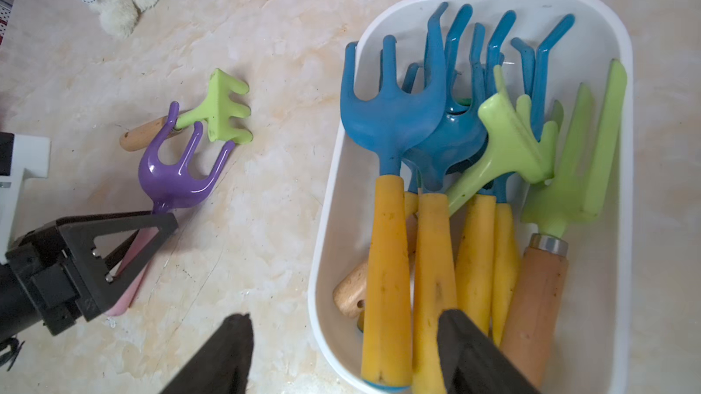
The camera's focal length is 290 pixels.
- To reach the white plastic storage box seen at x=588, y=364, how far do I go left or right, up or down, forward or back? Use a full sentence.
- My fingers reach the white plastic storage box seen at x=588, y=364 once I move 12.4 centimetres to the right, 6.2 centimetres down and 3.0 centimetres forward.
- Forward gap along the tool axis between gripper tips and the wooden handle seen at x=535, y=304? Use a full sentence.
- The approach depth from the fingertips to the wooden handle seen at x=535, y=304 is about 5.4 centimetres.
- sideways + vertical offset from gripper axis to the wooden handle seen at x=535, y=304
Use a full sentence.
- To line the gripper up with the wooden handle seen at x=535, y=304 in its own frame, it should move 10.8 centimetres to the right and 4.9 centimetres down.
